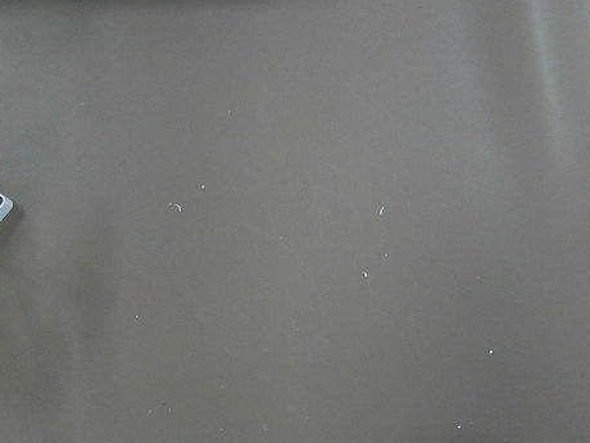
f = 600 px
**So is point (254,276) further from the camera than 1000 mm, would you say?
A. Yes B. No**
B.

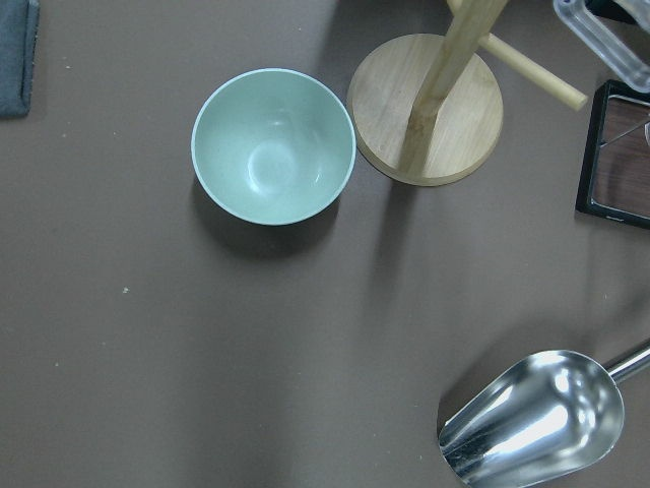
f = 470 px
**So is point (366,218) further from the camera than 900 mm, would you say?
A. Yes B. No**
B.

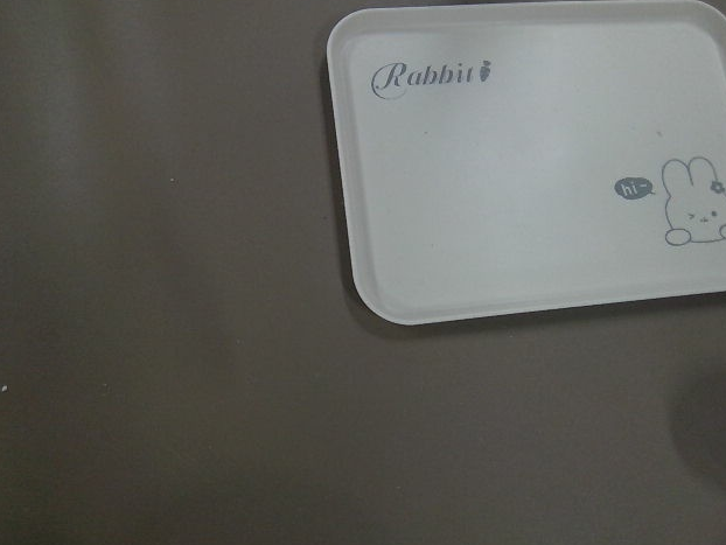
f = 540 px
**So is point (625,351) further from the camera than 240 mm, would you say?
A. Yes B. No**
A.

